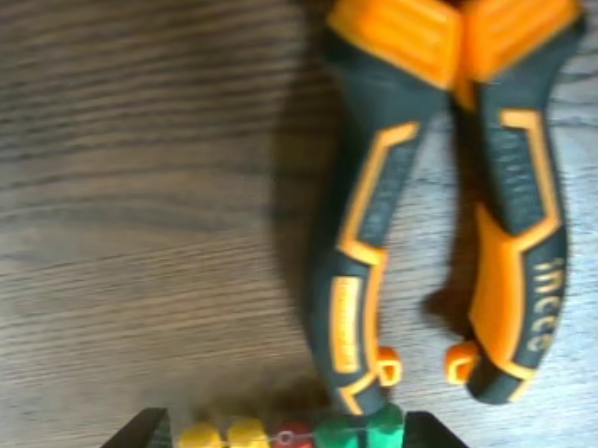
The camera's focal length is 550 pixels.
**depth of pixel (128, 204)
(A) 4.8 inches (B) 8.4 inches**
A

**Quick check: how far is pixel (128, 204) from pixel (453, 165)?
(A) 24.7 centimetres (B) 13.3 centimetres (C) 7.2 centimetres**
C

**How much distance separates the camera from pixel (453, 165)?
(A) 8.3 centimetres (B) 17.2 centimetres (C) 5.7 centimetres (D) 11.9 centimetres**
D

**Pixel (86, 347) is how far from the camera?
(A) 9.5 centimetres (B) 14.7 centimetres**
B

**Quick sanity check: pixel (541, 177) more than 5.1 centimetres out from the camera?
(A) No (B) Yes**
B

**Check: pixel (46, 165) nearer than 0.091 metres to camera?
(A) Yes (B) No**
B

